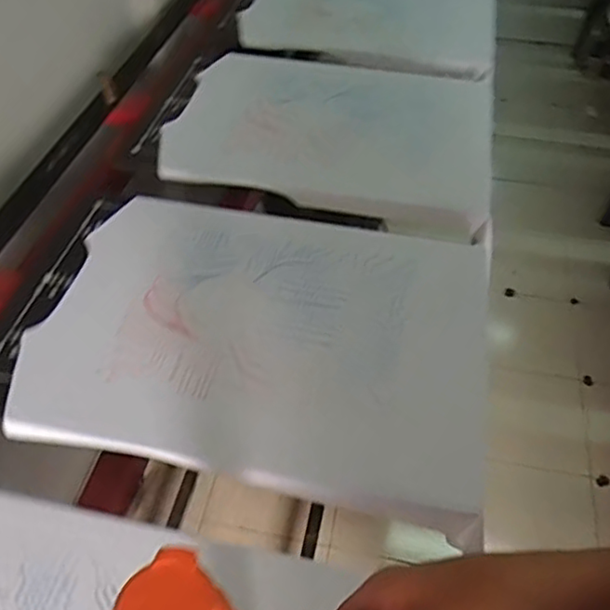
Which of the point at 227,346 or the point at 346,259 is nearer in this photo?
the point at 227,346

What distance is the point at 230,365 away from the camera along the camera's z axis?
0.756 metres

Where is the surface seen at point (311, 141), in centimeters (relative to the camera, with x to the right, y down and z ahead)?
(1.2, -28.3, 110.4)

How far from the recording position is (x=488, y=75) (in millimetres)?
1357

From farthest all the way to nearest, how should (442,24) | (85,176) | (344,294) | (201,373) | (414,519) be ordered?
1. (442,24)
2. (85,176)
3. (344,294)
4. (201,373)
5. (414,519)

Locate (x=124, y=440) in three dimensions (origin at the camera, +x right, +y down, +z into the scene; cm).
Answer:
(-19.3, 14.4, 68.0)

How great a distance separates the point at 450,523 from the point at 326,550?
36.27 inches

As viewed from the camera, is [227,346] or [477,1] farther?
[477,1]

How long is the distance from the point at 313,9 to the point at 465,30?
0.356 m

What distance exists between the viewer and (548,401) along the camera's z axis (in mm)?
1776

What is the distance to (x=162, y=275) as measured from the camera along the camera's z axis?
2.781ft

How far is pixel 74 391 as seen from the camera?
736 mm

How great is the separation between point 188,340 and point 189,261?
13.1 cm

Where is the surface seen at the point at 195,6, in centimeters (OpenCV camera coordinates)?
(-26.3, -71.7, 153.2)

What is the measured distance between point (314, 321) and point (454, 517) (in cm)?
28.4

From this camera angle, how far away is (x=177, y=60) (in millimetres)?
1361

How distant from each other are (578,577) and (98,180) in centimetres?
88.7

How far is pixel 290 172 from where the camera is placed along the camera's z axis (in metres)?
1.003

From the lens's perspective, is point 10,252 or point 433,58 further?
point 433,58

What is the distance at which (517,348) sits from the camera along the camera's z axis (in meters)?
1.900

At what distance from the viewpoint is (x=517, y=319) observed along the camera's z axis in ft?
6.886

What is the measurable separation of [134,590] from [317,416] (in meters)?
0.379

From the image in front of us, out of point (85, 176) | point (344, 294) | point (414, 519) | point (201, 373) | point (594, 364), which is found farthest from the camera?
point (594, 364)
